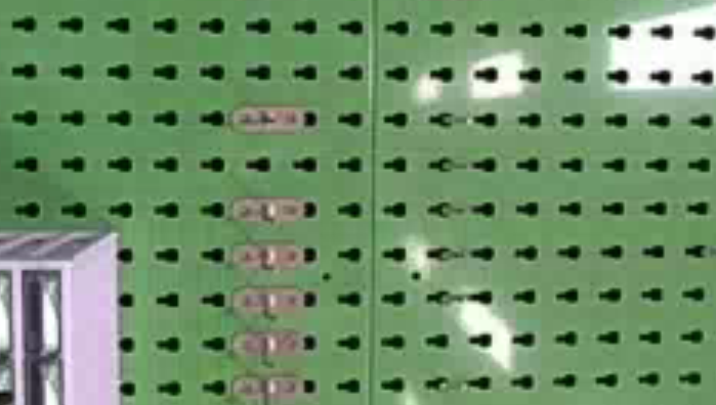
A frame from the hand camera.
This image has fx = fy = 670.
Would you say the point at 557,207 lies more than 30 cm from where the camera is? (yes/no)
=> yes
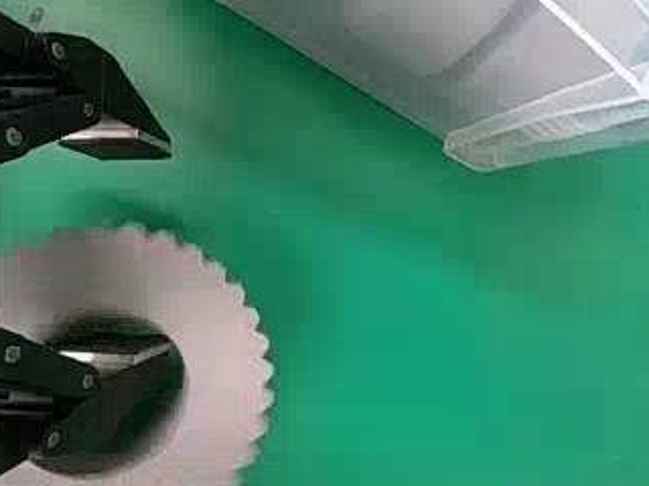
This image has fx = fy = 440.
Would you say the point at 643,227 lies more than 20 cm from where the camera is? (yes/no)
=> yes
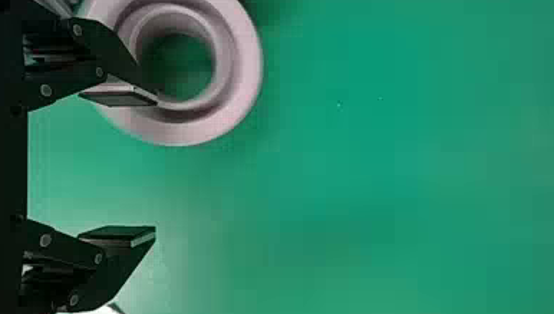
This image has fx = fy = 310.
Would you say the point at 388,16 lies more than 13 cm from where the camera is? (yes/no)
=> yes
